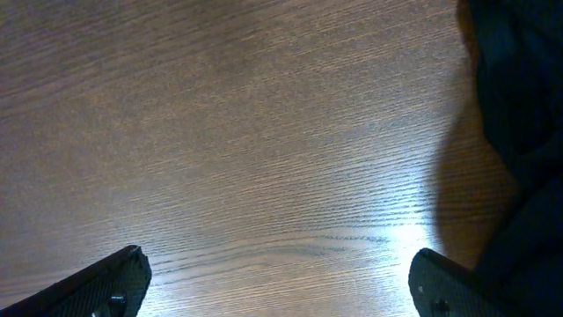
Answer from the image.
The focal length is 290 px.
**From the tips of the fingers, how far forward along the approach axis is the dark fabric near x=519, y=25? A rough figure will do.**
10 centimeters

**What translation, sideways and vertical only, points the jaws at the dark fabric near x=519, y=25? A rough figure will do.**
13 centimeters right, then 7 centimeters up

